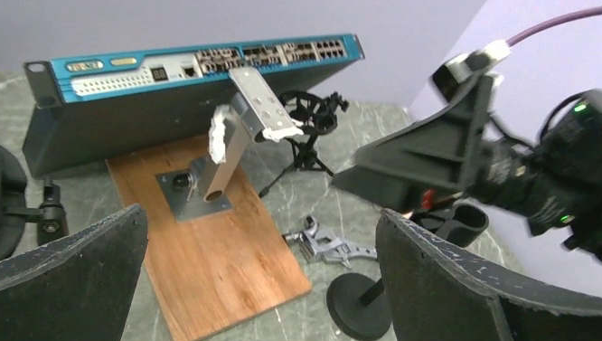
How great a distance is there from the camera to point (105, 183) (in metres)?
0.59

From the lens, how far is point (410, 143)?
30.7cm

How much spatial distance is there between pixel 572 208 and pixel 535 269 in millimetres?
642

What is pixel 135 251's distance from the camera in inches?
5.24

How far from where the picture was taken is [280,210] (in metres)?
0.70

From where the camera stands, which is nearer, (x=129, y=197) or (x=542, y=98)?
(x=129, y=197)

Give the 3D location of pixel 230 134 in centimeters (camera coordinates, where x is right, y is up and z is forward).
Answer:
(-8.8, 4.4, 47.6)

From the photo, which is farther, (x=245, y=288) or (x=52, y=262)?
(x=245, y=288)

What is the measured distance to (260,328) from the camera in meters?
0.54

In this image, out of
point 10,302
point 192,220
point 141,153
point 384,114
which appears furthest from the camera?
point 384,114

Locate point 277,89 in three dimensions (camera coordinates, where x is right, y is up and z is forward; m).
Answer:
(-0.036, 0.122, 0.590)

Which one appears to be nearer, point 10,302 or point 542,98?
point 10,302

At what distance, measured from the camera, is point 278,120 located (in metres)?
0.42

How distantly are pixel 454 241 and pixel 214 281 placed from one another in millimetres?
320

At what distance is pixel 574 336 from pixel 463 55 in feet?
1.22

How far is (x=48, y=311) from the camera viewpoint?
0.268 feet

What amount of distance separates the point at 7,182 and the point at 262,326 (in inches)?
15.46

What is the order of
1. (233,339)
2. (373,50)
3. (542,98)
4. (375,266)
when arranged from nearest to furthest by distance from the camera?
1. (233,339)
2. (375,266)
3. (542,98)
4. (373,50)

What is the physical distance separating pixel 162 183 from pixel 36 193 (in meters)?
0.18

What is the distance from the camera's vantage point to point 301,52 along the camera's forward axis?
540 millimetres

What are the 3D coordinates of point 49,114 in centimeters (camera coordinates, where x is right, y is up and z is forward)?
(-24.9, 5.5, 36.8)

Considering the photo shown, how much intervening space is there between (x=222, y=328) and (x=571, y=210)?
410mm

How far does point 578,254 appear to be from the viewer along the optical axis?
81.7 centimetres
